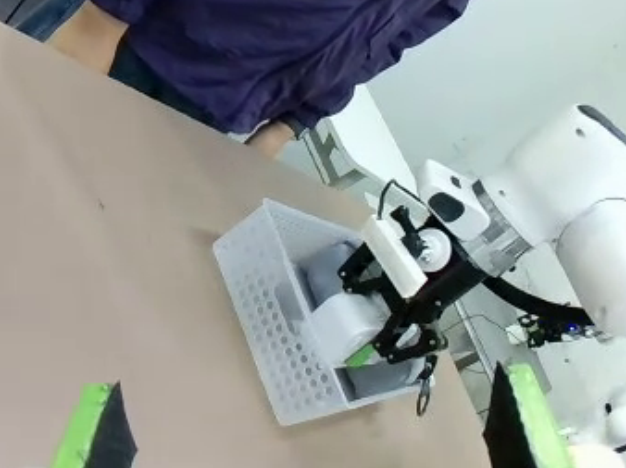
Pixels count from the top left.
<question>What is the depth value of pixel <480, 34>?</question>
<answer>About 317cm.</answer>
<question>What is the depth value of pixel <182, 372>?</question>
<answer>About 52cm.</answer>
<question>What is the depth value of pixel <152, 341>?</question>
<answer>About 50cm.</answer>
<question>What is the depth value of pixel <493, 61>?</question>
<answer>About 340cm.</answer>
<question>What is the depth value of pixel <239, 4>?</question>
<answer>About 71cm.</answer>
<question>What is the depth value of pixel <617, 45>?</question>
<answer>About 353cm.</answer>
